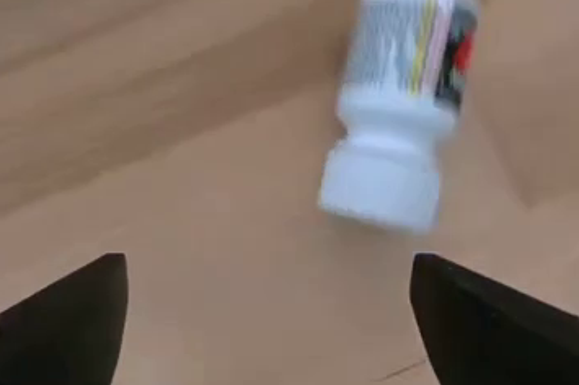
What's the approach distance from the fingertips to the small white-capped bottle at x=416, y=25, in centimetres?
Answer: 6.1
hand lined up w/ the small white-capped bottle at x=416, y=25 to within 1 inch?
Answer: No
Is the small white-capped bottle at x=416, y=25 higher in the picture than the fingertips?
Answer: Yes
